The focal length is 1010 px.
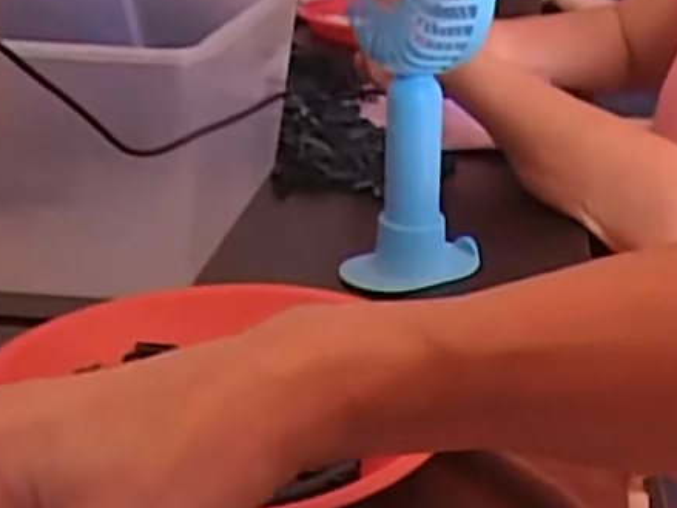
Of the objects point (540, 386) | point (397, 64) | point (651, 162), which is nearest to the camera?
point (540, 386)

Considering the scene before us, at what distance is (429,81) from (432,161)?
53mm

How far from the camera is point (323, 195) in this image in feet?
2.47

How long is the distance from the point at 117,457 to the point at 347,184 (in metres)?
0.51

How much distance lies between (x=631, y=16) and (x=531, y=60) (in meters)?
0.14

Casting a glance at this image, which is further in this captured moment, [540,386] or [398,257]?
[398,257]

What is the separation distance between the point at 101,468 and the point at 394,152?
1.144 feet

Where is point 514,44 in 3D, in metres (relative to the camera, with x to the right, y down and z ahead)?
(0.170, -0.204, 0.968)

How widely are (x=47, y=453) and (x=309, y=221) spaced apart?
51.9cm

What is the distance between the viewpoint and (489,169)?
81.6cm

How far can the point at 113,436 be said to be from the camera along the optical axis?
0.857ft

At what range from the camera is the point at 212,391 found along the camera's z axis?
0.27 meters

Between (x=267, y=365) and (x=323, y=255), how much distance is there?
51.8 cm

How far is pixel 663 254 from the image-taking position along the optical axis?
0.31 m

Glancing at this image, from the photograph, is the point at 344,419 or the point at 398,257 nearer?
the point at 344,419

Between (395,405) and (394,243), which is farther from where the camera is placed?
(394,243)

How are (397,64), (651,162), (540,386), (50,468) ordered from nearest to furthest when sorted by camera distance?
(50,468), (540,386), (397,64), (651,162)

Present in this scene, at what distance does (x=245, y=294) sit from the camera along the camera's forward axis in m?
0.52

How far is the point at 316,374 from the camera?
0.881ft

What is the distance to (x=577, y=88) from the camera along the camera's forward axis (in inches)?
41.89

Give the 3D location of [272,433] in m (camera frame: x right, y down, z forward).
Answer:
(-0.017, 0.046, 0.264)

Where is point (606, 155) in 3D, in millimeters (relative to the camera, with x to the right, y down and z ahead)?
(176, -65, 651)

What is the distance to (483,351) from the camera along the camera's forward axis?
0.28 meters
